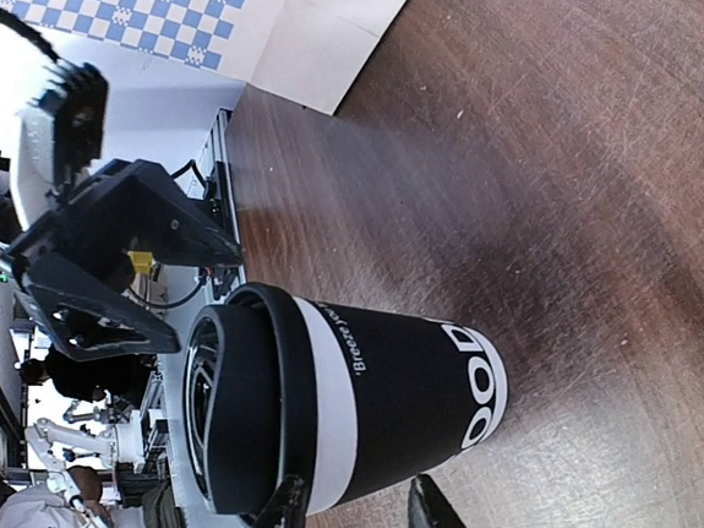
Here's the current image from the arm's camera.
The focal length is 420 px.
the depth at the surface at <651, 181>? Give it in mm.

It's about 126 millimetres away.

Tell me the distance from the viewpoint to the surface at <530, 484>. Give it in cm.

15.3 centimetres or so.

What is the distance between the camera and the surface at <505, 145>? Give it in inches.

It's 7.3 inches away.

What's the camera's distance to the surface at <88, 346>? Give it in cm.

18.1 centimetres.

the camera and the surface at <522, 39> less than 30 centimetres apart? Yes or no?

yes

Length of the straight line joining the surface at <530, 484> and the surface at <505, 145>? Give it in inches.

I'd say 6.2 inches.

